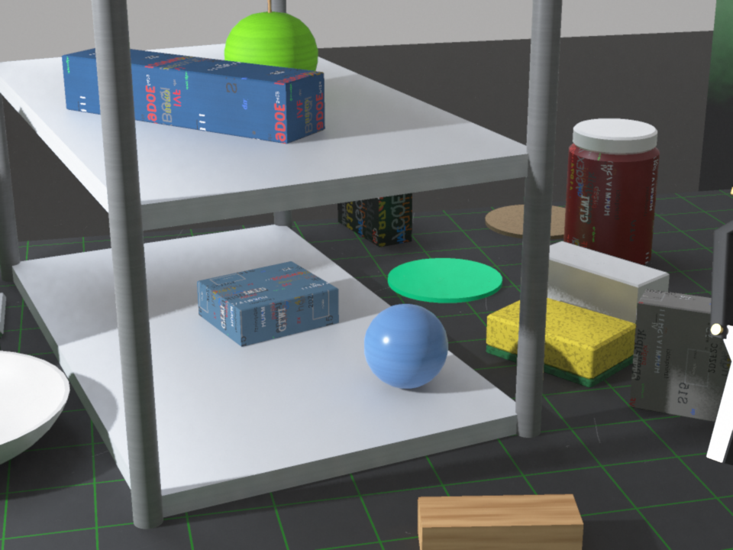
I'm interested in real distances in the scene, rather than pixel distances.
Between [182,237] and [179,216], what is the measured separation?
52.6cm

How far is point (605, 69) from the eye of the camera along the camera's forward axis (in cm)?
502.8

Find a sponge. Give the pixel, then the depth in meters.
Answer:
[569, 341], 0.870 meters

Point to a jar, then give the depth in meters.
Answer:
(612, 188), 1.049 meters

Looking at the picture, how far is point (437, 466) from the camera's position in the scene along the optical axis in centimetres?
76.6

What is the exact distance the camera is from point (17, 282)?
3.447 feet

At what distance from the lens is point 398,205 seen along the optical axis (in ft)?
3.755

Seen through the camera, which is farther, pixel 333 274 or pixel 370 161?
pixel 333 274

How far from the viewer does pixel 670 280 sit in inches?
41.96

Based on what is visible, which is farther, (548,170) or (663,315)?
(663,315)

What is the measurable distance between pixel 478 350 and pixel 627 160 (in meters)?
0.232

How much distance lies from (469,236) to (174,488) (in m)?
0.534

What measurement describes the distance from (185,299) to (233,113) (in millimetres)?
255

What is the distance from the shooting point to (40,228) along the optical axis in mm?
3135

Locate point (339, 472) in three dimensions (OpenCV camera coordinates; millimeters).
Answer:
(-17, 120, 754)

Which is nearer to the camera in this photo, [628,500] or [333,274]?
[628,500]

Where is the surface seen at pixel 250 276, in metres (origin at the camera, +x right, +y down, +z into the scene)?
(-0.090, 0.001, 0.955)

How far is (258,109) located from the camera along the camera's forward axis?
0.765m

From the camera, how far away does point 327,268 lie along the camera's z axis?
1.056 metres
